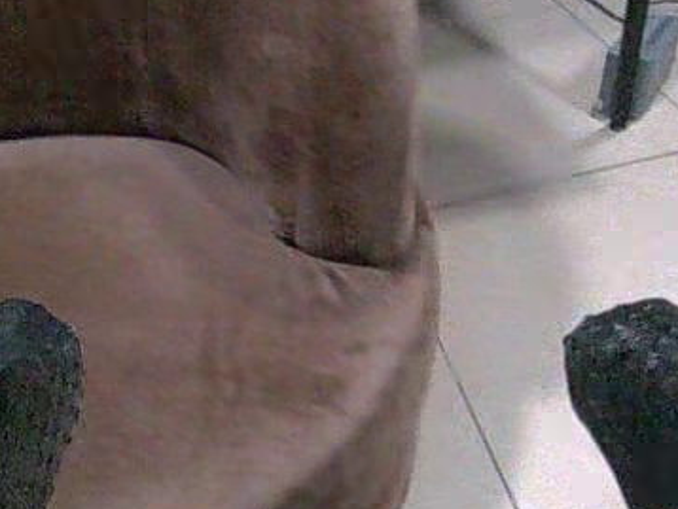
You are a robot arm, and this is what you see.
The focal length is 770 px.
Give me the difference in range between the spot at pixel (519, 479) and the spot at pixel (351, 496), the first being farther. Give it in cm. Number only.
29.7
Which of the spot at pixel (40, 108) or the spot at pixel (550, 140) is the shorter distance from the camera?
spot at pixel (40, 108)
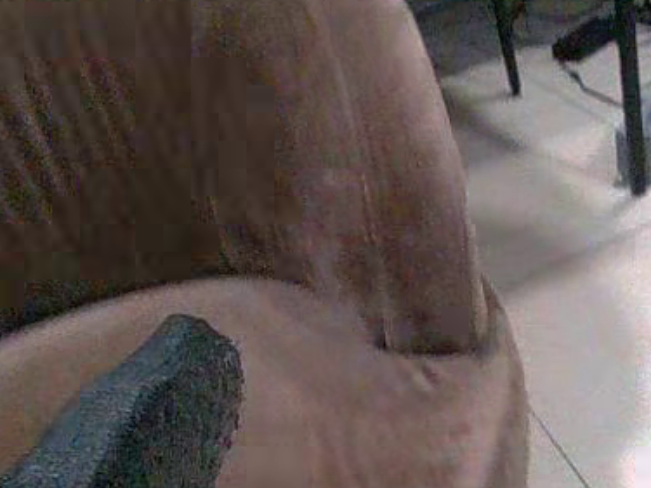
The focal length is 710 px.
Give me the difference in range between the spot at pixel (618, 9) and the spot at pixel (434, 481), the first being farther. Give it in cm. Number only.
59.2
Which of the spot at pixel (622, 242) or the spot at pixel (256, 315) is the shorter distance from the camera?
spot at pixel (256, 315)
